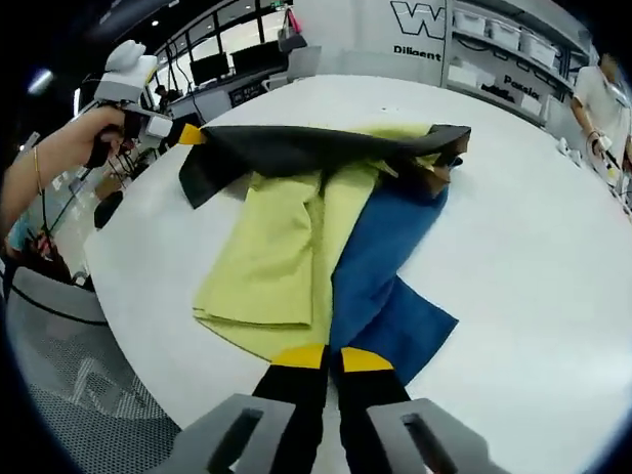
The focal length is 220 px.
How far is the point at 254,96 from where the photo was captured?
1.856 metres

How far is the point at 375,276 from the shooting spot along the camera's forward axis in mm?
135

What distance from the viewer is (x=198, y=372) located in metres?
0.122

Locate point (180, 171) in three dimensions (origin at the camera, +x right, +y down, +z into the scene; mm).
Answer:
(-194, -95, 255)

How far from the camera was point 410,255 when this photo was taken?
0.165 meters

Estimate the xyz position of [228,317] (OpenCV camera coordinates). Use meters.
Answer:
(-0.065, 0.059, 0.142)

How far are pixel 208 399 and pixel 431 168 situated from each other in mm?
284

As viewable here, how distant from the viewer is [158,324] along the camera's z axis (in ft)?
0.490

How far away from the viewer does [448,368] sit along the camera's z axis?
105 millimetres

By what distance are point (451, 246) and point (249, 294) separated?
6.83 inches

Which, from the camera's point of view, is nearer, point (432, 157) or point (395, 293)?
point (395, 293)

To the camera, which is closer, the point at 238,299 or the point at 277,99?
the point at 238,299

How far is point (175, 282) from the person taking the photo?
17.8 centimetres

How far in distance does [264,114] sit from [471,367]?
58.7cm

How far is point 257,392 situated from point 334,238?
0.395 feet

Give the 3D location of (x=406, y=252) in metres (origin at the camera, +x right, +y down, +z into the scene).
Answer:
(0.070, 0.012, 0.158)

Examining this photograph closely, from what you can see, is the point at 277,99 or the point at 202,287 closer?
the point at 202,287

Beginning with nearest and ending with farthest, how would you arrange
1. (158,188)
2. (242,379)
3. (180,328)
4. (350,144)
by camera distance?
1. (242,379)
2. (180,328)
3. (350,144)
4. (158,188)

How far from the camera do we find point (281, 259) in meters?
0.158

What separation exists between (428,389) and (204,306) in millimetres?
175

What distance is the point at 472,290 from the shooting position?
0.136 metres

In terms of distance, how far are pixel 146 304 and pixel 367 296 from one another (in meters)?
0.212

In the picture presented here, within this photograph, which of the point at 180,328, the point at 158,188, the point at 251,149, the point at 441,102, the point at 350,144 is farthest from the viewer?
the point at 441,102
